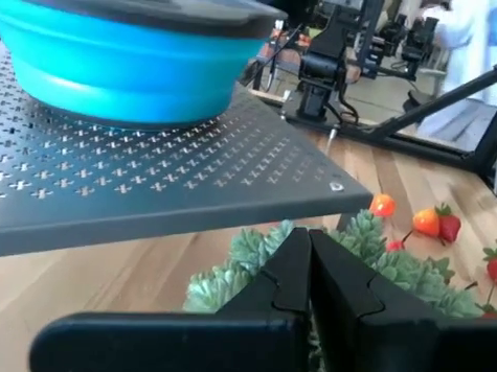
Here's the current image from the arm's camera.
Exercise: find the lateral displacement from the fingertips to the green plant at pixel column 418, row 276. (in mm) 54 millimetres right.
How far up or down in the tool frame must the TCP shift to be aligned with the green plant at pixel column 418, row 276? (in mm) 32 millimetres down.
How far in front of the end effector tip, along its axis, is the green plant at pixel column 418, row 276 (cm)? 3.3 centimetres.
